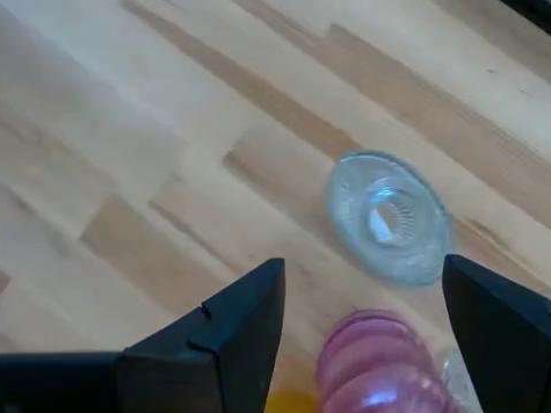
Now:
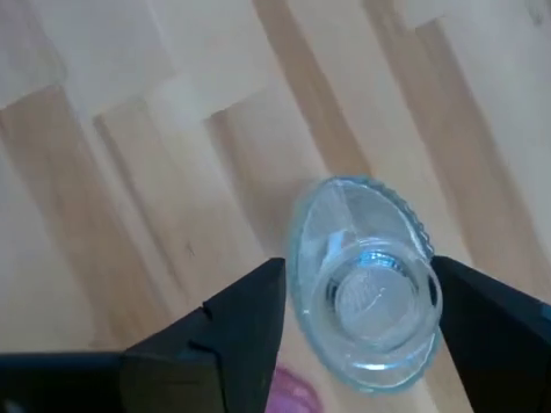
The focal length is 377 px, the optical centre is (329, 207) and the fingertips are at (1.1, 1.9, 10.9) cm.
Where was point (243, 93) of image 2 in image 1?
[237, 133]
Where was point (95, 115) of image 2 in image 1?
[148, 200]
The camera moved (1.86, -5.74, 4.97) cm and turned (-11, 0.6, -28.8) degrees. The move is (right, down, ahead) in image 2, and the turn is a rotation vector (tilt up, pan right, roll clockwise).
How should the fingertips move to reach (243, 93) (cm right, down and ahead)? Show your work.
Same point in image 1: (237, 133)
Lens distortion: small
With the camera's turn undone = (237, 133) rotated by (11, -0.6, 28.8) degrees = (296, 17)
Parallax in y = 17 - 93 = -76 px
Pixels from centre = 17 - 207 = -190 px
Depth = (focal length * move down - pixels from centre * move ahead) / parallax = (377 * (-5.74) - (-190) * 4.97) / (-76) = (-2163.98 - (-944.3)) / (-76) = -1219.68 / (-76) = 16.0 cm
Right of the camera = (x - centre x) * depth / focal length = (243 - 329) * 16.0 / 377 = -3.6 cm
Down from the camera = (y - centre y) * depth / focal length = (93 - 207) * 16.0 / 377 = -4.8 cm
From the fingertips = (right, down, depth) - fingertips = (-3.6, -4.8, 16.0) - (1.1, 1.9, 10.9) = (-4.7, -6.7, 5.1) cm
Between the fingers? no
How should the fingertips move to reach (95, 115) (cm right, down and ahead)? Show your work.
Same point in image 1: (148, 200)
Lens distortion: small
With the camera's turn undone = (148, 200) rotated by (11, -0.6, 28.8) degrees = (180, 36)
Parallax in x = 180 - 95 = 85 px
Pixels from centre = 180 - 329 = -149 px
Depth = (focal length * move right - pixels from centre * move ahead) / parallax = (377 * 1.86 - (-149) * 4.97) / 85 = (701.22 - (-740.53)) / 85 = 1441.75 / 85 = 17.0 cm
Right of the camera = (x - centre x) * depth / focal length = (95 - 329) * 17.0 / 377 = -10.6 cm
Down from the camera = (y - centre y) * depth / focal length = (115 - 207) * 17.0 / 377 = -4.1 cm
From the fingertips = (right, down, depth) - fingertips = (-10.6, -4.1, 17.0) - (1.1, 1.9, 10.9) = (-11.7, -6.0, 6.1) cm
Between the fingers? no
